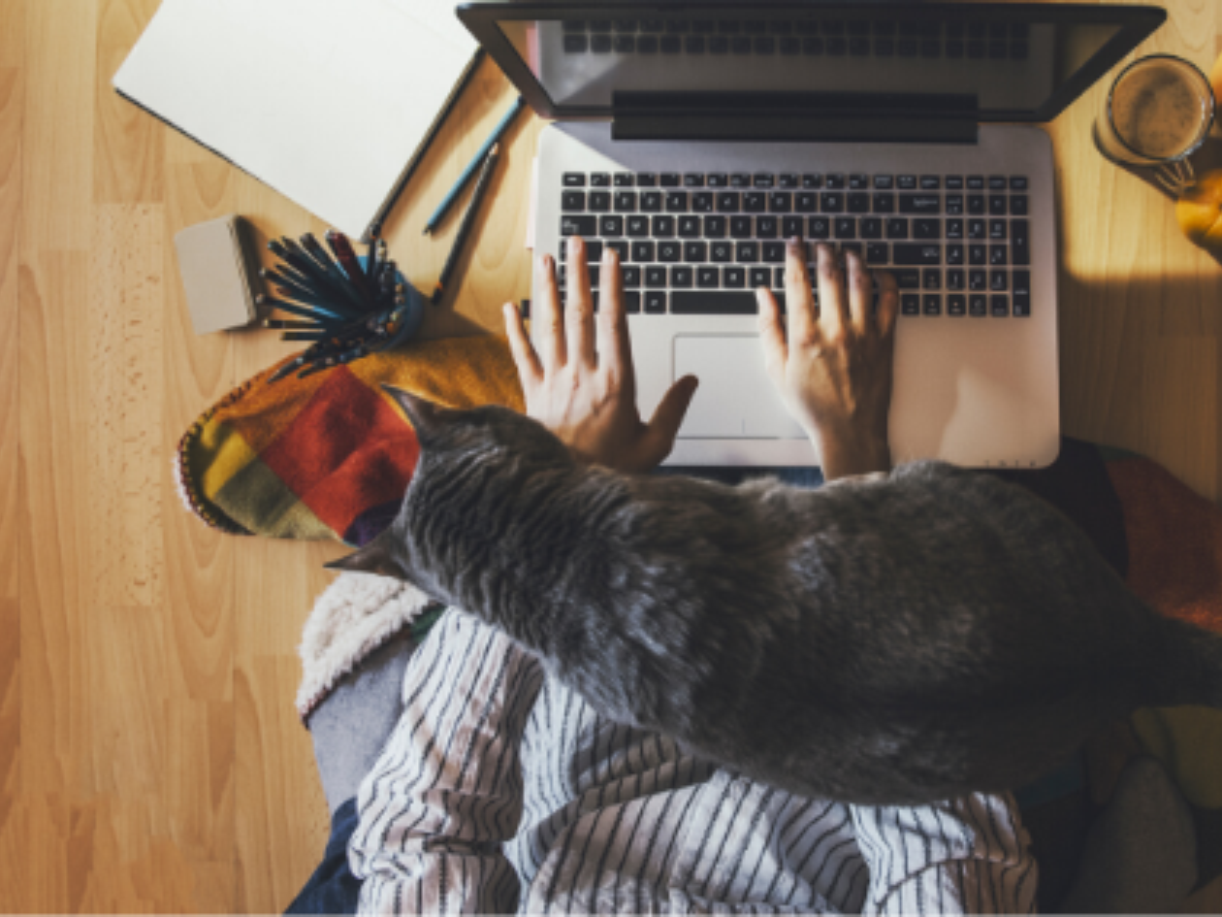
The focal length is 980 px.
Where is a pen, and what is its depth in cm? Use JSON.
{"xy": [466, 222], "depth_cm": 76.6}
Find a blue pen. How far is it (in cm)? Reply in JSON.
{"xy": [472, 167], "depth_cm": 76.4}
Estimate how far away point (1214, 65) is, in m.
0.73
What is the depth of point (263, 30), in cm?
75.8
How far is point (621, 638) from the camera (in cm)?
55.7
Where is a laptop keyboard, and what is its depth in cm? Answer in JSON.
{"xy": [769, 208], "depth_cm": 70.5}
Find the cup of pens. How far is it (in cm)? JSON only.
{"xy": [338, 301], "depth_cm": 72.9}
